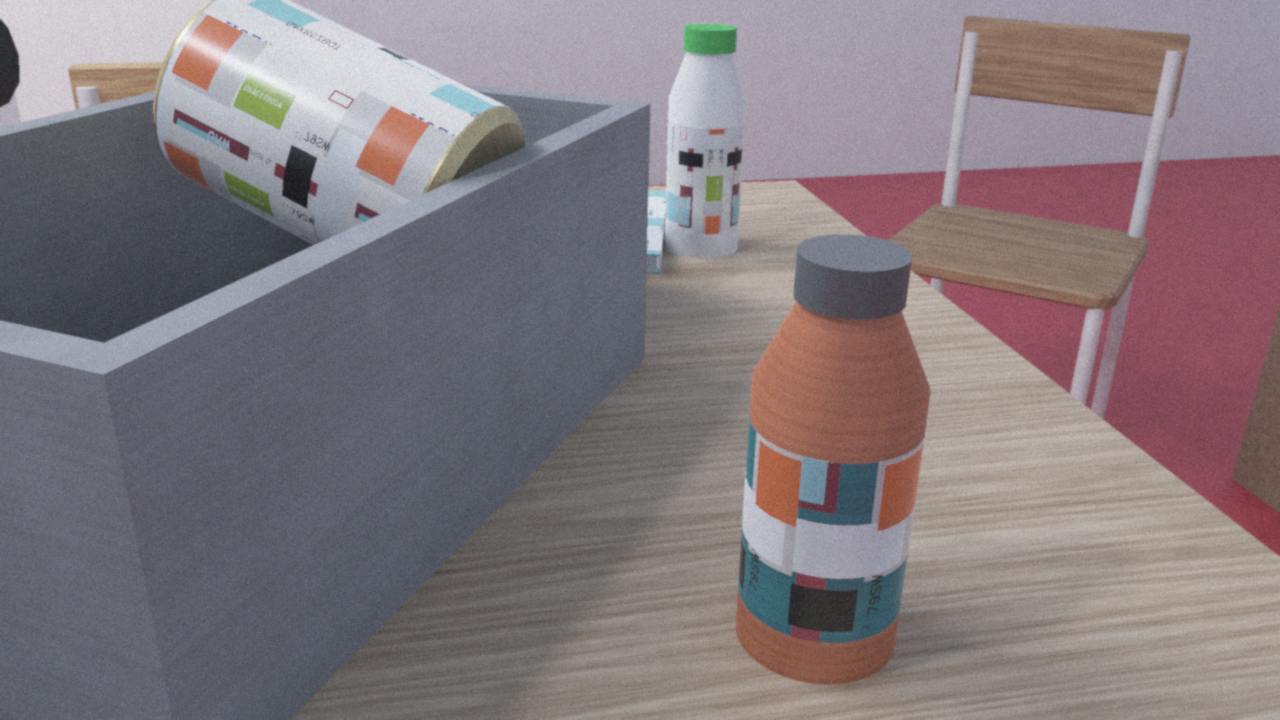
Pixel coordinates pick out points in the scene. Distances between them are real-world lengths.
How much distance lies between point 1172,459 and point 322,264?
93.79 inches

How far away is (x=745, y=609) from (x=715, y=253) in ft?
1.175

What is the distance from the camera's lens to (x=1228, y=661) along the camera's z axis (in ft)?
1.093

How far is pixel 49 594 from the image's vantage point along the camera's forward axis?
0.843 ft

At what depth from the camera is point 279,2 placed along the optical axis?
38.5 cm

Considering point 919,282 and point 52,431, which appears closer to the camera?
point 52,431

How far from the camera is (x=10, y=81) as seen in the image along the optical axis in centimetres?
63.8

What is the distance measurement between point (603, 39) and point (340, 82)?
3.720 m

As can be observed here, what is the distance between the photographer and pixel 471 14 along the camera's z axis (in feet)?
12.431

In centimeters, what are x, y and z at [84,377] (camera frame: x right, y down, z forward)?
(-11.2, 0.4, 22.3)

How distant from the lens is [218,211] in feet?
1.671

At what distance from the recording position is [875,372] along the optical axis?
28.6cm

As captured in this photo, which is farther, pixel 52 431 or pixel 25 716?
pixel 25 716

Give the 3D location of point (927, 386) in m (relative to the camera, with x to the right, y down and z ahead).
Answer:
(0.078, 0.007, 0.300)

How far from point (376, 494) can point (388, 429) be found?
0.019m

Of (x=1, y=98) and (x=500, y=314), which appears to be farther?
(x=1, y=98)

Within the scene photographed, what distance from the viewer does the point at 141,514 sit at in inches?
9.34
